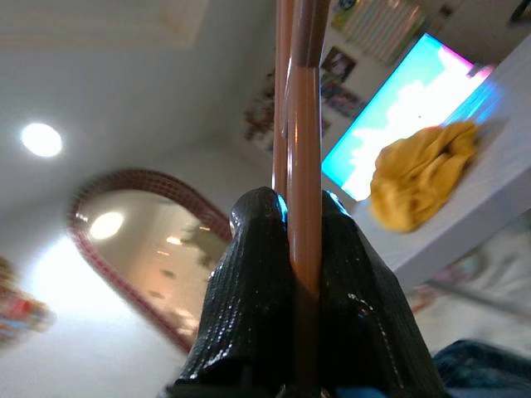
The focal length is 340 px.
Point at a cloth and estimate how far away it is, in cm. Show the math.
Location: (419, 169)
Edges: (384, 226), (443, 127)
Apparent span = √((443 − 384)² + (226 − 127)²) = 115 px
True span ≈ 19.0 cm
Depth = focal length × true span / apparent span = 340 × 19.0 / 115 = 56.2 cm
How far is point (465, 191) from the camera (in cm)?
49.9
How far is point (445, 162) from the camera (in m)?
0.532
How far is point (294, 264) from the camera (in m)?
0.064
